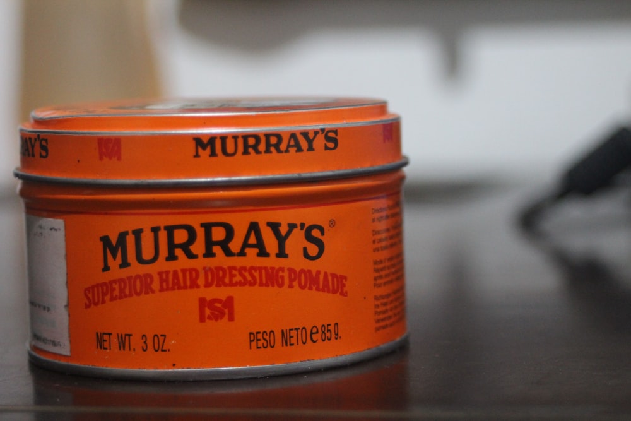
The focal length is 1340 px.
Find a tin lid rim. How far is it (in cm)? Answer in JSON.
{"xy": [205, 130], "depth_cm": 24.2}
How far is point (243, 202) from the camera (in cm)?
24.4
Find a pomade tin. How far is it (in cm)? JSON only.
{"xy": [212, 237], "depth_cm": 24.4}
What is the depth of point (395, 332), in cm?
26.8
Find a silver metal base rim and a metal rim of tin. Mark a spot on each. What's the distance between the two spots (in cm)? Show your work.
Silver metal base rim: at (214, 372), depth ~ 24.6 cm
Metal rim of tin: at (215, 182), depth ~ 24.1 cm
Offset in the image plane ~ 3.5 cm
Depth offset = 24.6 - 24.1 = 0.5 cm
Total distance = sqrt(offset in the image plane**2 + depth offset**2) = sqrt(3.5**2 + 0.5**2) = 3.5 cm
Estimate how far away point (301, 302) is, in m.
0.250
